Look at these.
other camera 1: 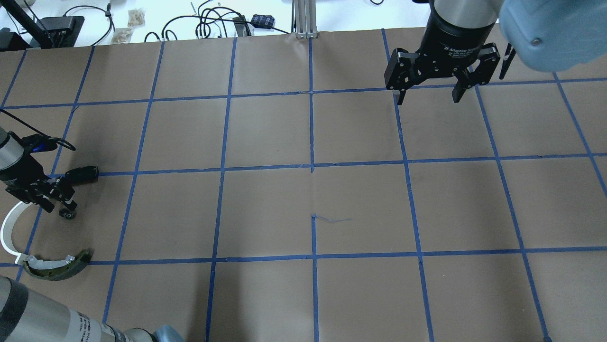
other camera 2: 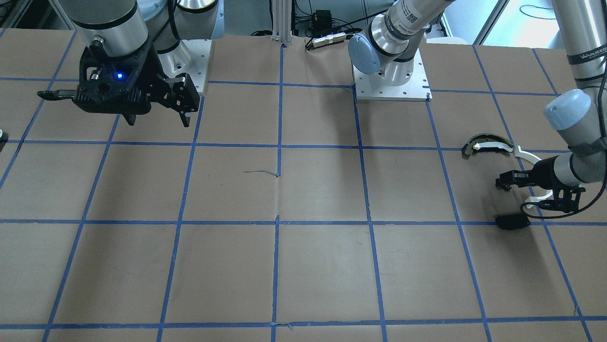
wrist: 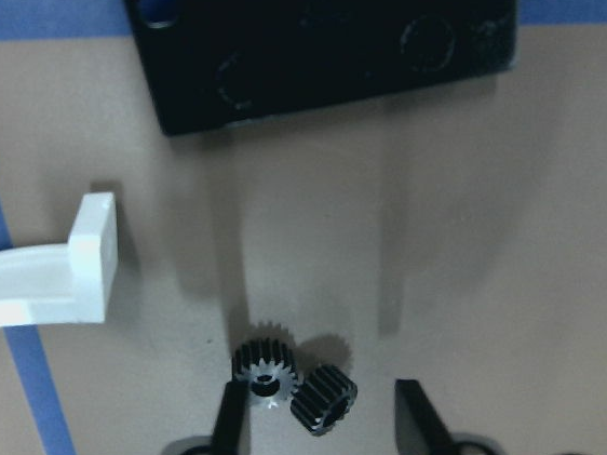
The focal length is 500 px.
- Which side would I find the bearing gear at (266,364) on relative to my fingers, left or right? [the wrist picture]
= left
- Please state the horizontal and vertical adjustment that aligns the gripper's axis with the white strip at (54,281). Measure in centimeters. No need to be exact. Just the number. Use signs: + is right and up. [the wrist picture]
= [-7, +5]
